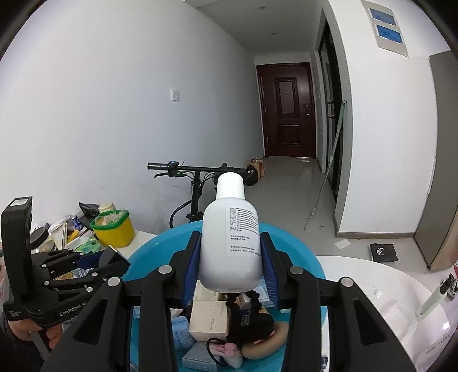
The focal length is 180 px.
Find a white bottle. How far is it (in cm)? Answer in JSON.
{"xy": [231, 264], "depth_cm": 9.5}
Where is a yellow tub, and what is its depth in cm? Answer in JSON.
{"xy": [118, 234], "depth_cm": 44.1}
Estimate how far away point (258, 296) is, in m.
0.23
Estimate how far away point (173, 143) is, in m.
1.20
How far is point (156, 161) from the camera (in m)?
1.06
